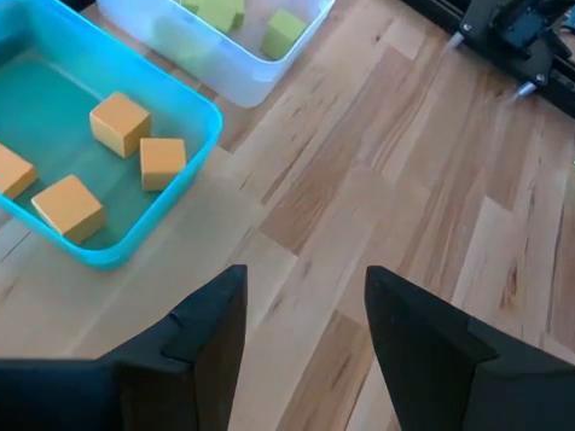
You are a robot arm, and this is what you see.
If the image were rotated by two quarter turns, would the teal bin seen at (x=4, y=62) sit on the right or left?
right
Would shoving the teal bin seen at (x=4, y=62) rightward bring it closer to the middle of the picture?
yes
